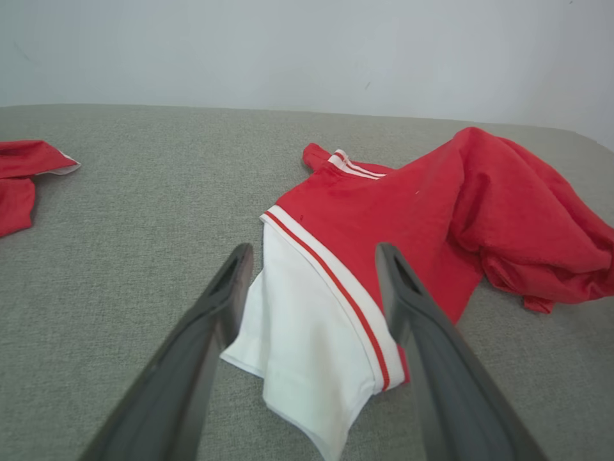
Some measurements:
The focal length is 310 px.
more distant: the spot at pixel (60, 412) or the spot at pixel (474, 48): the spot at pixel (474, 48)
depth reading for the spot at pixel (441, 228): 0.206 m
larger camera distance the spot at pixel (94, 322) or the spot at pixel (11, 48): the spot at pixel (11, 48)
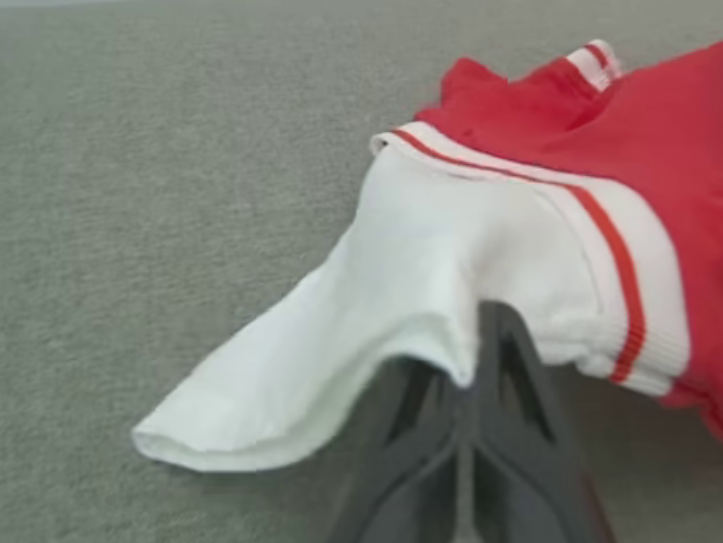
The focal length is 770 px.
more distant: the spot at pixel (40, 309) or the spot at pixel (712, 498): the spot at pixel (40, 309)
depth reading for the spot at pixel (516, 197): 0.132 m
larger camera distance the spot at pixel (638, 298) or the spot at pixel (52, 255): the spot at pixel (52, 255)
